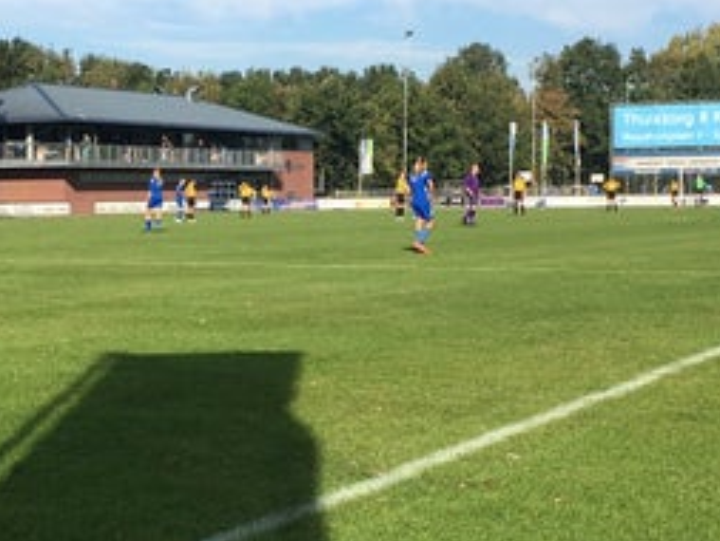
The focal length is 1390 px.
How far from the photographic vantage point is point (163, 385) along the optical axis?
30.7 feet

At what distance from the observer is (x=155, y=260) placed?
24.6m

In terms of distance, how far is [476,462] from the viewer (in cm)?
684

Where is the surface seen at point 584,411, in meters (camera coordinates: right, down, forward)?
(1.34, 0.84, 8.32)

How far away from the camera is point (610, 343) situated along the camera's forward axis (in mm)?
11693

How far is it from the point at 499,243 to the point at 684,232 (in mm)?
8067

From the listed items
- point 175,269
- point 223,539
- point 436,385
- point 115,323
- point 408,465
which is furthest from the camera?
point 175,269

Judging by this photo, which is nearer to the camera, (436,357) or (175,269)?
(436,357)

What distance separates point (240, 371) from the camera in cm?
1003

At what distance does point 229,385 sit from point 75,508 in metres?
3.50

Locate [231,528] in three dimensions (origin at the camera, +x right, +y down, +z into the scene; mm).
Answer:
(-517, 1037, 5566)

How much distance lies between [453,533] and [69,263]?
18995 mm

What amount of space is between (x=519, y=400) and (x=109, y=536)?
3.89m

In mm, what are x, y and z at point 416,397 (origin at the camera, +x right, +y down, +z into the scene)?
(361, 810, 8885)

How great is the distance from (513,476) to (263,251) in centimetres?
2112

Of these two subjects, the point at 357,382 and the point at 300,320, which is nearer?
the point at 357,382

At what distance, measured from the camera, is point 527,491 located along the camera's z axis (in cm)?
622

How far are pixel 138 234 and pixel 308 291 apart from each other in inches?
901

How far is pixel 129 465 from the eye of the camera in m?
6.74

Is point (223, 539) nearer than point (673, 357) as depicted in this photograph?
Yes

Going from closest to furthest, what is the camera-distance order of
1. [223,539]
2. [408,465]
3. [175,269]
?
1. [223,539]
2. [408,465]
3. [175,269]

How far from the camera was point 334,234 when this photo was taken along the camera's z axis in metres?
37.2

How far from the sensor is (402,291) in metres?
17.2
